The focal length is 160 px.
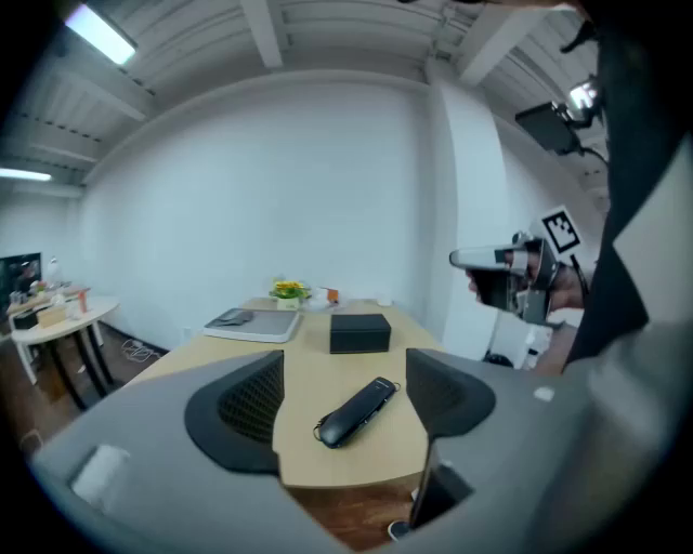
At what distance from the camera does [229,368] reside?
5.0 cm

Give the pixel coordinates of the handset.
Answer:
(356, 412)

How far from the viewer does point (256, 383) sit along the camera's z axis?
0.054 metres

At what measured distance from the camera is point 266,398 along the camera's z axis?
0.197 ft

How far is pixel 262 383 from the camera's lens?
58 millimetres

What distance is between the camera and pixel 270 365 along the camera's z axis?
6.4 cm
